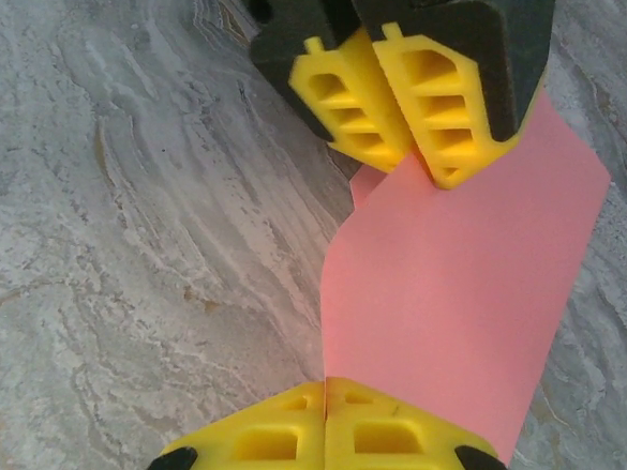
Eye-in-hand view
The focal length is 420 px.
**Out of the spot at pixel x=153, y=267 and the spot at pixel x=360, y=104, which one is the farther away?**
The spot at pixel x=153, y=267.

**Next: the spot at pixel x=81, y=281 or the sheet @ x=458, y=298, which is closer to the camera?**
The spot at pixel x=81, y=281.

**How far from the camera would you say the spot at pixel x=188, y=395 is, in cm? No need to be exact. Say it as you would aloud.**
Twelve centimetres.

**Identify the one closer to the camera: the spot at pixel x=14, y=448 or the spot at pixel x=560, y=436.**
The spot at pixel x=14, y=448.

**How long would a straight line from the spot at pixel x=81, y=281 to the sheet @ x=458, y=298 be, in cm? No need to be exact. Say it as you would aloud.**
Twelve centimetres.

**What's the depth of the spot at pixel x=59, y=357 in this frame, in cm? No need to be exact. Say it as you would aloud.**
Eleven centimetres.

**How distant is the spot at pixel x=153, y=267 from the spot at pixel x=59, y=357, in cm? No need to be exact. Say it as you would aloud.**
Three centimetres.

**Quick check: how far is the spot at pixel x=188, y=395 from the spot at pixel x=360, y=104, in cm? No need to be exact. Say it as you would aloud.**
Nine centimetres.

